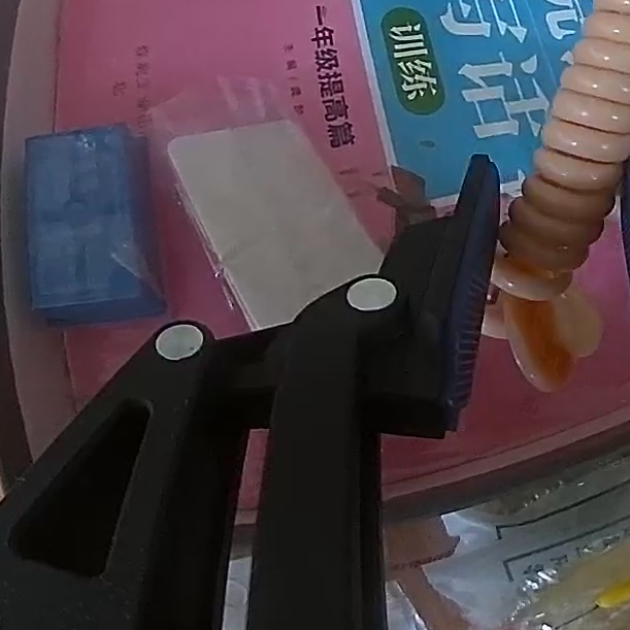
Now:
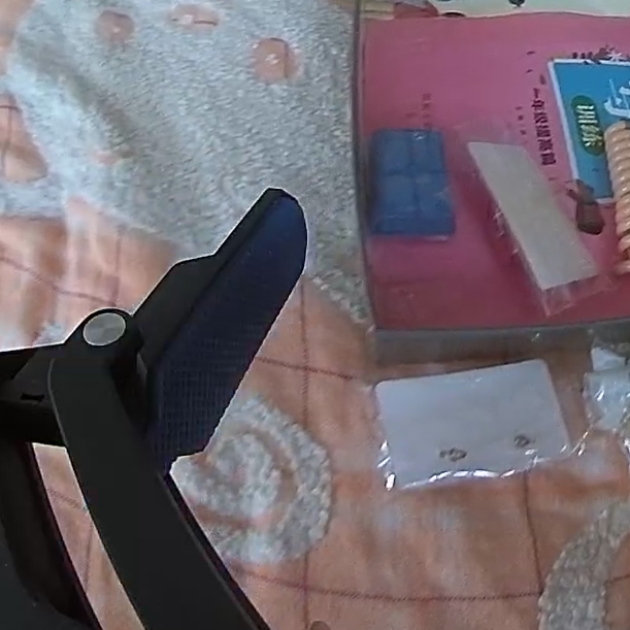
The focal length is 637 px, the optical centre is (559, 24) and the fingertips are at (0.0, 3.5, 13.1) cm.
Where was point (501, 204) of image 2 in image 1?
[222, 256]
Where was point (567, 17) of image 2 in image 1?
out of view
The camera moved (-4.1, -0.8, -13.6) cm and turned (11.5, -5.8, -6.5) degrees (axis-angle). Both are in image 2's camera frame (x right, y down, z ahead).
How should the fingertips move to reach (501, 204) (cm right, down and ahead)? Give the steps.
In image 1: (222, 256)
Lens distortion: too large to triangulate
Depth ≈ 24.2 cm
Right of the camera ≈ -2.3 cm
Down from the camera ≈ 7.1 cm
Offset = (right, down, depth) - fingertips = (-2.3, 7.1, 24.2) - (0.0, 3.5, 13.1) = (-2.3, 3.6, 11.1) cm
If I closed now, would that point be between the fingertips? no
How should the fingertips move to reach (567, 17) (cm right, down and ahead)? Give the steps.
In image 1: out of view, so can't triangulate
Depth ≈ 36.4 cm
Right of the camera = (x - centre x) × depth / focal length = (567 - 559) × 36.4 / 637 = 0.5 cm
Down from the camera = (y - centre y) × depth / focal length = (17 - 24) × 36.4 / 637 = -0.4 cm
Offset = (right, down, depth) - fingertips = (0.5, -0.4, 36.4) - (0.0, 3.5, 13.1) = (0.5, -3.9, 23.3) cm
If I closed now, would that point be between the fingertips? no
